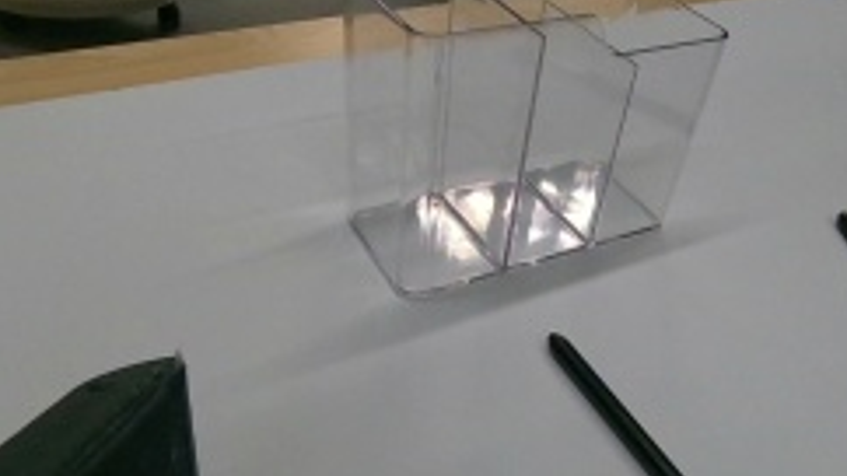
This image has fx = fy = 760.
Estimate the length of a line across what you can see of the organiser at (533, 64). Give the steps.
Real span ≈ 13.2 cm
Edge pixels: (350, 131), (703, 100)
Apparent span = √((703 - 350)² + (131 - 100)²) = 354 px
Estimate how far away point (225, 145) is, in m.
0.348
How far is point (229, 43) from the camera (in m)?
0.462
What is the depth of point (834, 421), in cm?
26.0
